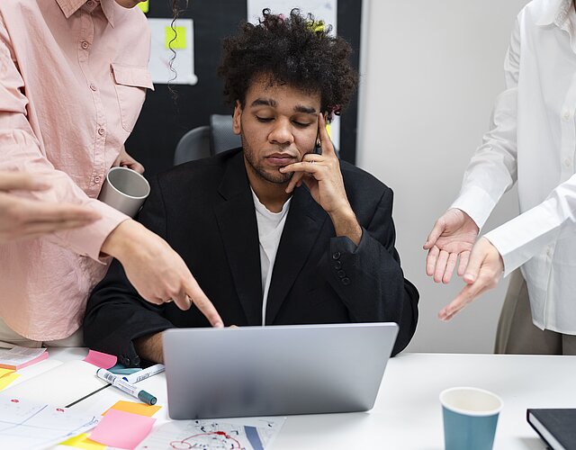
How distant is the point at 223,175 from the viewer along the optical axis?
1.74m

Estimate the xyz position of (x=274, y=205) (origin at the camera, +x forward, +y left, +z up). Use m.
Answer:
(1.74, 0.04, 0.05)

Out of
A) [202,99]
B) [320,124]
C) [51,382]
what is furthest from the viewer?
[202,99]

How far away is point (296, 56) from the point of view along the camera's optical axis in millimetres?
1661

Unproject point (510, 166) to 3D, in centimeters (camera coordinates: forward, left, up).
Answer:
(181, -62, 17)

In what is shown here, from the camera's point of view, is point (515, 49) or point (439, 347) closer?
point (515, 49)

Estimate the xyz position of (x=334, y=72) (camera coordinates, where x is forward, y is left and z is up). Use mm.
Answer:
(1728, -124, 409)

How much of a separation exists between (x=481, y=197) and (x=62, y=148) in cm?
103

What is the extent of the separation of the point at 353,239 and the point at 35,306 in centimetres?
72

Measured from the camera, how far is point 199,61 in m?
2.42

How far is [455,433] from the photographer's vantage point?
98 centimetres

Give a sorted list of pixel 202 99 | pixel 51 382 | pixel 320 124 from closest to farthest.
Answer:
1. pixel 51 382
2. pixel 320 124
3. pixel 202 99

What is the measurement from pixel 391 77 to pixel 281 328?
1693 mm

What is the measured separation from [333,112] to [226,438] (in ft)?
3.33

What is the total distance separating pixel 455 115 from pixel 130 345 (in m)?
1.67

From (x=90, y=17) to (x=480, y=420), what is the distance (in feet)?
3.83

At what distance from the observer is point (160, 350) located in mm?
1348

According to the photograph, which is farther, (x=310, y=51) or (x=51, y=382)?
(x=310, y=51)

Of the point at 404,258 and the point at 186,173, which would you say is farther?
the point at 404,258

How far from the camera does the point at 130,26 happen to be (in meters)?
1.61

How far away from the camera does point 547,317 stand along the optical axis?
171 centimetres

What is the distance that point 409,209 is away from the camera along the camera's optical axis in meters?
2.59

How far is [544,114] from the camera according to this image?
5.59 ft
